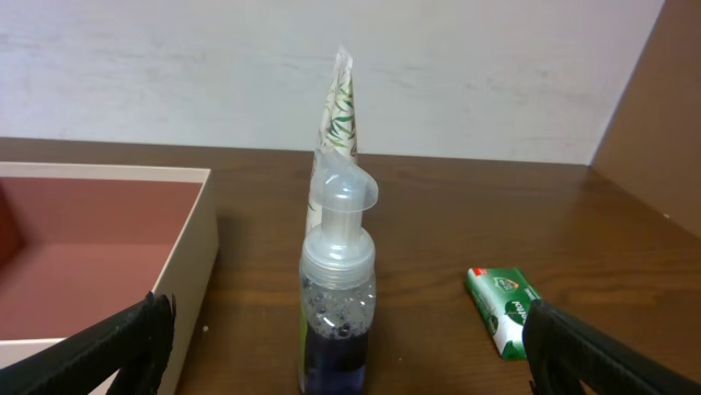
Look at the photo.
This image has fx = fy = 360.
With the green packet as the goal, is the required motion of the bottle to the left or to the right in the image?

right

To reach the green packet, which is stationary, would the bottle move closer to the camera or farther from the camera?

farther

